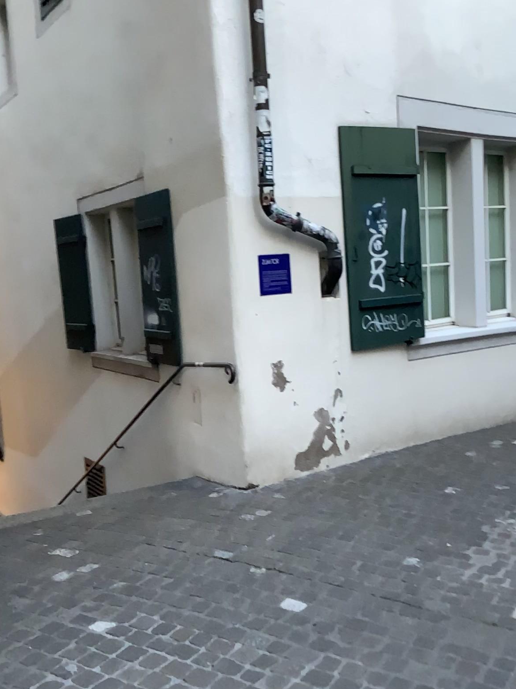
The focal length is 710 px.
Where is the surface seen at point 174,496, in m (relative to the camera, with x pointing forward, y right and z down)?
(4.80, -0.56, 1.02)

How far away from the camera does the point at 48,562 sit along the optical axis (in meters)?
3.75

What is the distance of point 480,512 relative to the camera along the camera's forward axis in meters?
4.14

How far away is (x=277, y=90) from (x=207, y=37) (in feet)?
1.86

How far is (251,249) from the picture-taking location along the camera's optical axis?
479cm

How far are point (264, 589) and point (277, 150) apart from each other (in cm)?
286

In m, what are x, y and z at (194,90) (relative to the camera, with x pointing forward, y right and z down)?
(4.91, -0.44, -1.77)

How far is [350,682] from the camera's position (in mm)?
2502

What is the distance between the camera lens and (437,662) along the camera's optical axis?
2.61m

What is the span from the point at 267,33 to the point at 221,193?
3.59 ft

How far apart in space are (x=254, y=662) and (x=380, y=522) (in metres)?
1.59

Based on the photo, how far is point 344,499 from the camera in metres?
4.51

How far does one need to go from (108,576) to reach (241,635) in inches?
37.4

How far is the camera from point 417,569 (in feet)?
11.2

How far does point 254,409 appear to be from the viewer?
4.84 metres

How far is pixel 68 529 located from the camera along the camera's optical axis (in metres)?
4.31

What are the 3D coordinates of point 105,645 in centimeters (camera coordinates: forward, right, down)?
(282, -61, 119)
